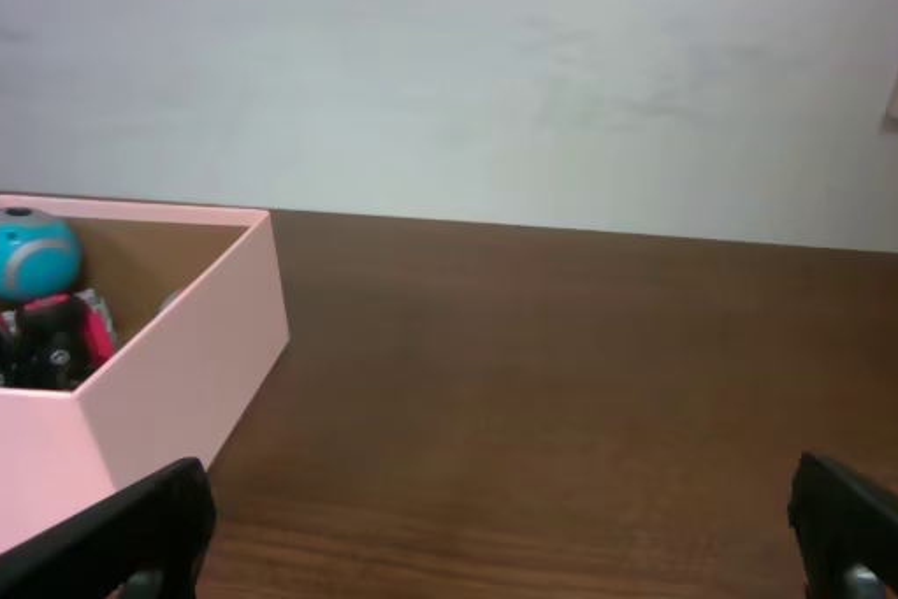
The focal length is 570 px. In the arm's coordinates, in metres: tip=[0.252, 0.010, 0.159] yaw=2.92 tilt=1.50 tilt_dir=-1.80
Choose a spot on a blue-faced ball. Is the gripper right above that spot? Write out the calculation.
Blue-faced ball: pixel (21, 248)
Spot straight below the gripper: below the image
Offset right in the image ≈ -0.280 m
Offset up in the image ≈ 0.240 m
Image right, in the arm's axes = (cos(yaw), sin(yaw)) = (cos(2.92), sin(2.92)) = (-0.976, 0.220)
Image up, in the arm's axes = (-sin(yaw), cos(yaw)) = (-0.220, -0.976)
Move = offset right * image right + offset up * image up = -0.280 * (-0.976, 0.220) + 0.240 * (-0.220, -0.976) = (0.220, -0.296) m
Goal = tip + move = (0.252, 0.010) + (0.220, -0.296) = (0.472, -0.286) m
Length of the move = sqrt(0.220^2 + (-0.296)^2) = 0.369 m
Lined up (within 0.02 m)? 0.369 >= 0.02, so no
